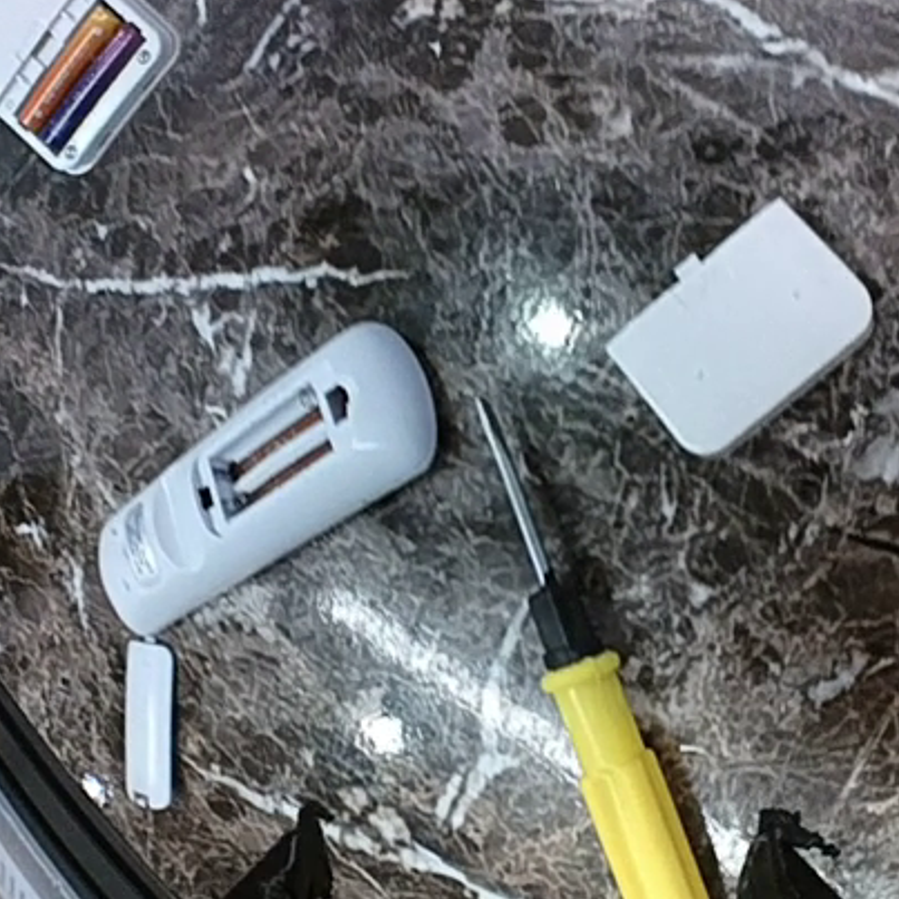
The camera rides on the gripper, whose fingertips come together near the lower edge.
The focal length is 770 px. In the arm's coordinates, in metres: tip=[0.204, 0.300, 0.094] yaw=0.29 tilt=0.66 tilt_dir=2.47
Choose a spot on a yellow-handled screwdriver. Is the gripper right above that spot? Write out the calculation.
Yellow-handled screwdriver: pixel (623, 784)
Going straight down, the gripper lands at: (680, 732)
Offset right in the picture ≈ -0.009 m
Offset up in the picture ≈ -0.009 m
Picture right, in the arm's axes = (cos(yaw), sin(yaw)) = (cos(0.29), sin(0.29)) = (0.958, 0.286)
Picture up, in the arm's axes = (-sin(yaw), cos(yaw)) = (-0.286, 0.958)
Move = offset right × picture right + offset up × picture up = -0.009 × (0.958, 0.286) + (-0.009) × (-0.286, 0.958) = (-0.006, -0.011) m
New position = tip + move = (0.204, 0.300) + (-0.006, -0.011) = (0.198, 0.289) m
Length of the move = √((-0.006)² + (-0.011)²) = 0.013 m
Lined up (within 0.02 m)? 0.013 < 0.02, so yes
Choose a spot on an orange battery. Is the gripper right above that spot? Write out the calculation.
Orange battery: pixel (101, 25)
Going straight down, the gripper lands at: (680, 732)
Offset right in the picture ≈ -0.125 m
Offset up in the picture ≈ 0.180 m
Picture right, in the arm's axes = (cos(yaw), sin(yaw)) = (cos(0.29), sin(0.29)) = (0.958, 0.286)
Picture up, in the arm's axes = (-sin(yaw), cos(yaw)) = (-0.286, 0.958)
Move = offset right × picture right + offset up × picture up = -0.125 × (0.958, 0.286) + 0.180 × (-0.286, 0.958) = (-0.171, 0.137) m
New position = tip + move = (0.204, 0.300) + (-0.171, 0.137) = (0.033, 0.437) m
Length of the move = √((-0.171)² + 0.137²) = 0.219 m
Lined up (within 0.02 m)? 0.219 ≥ 0.02, so no
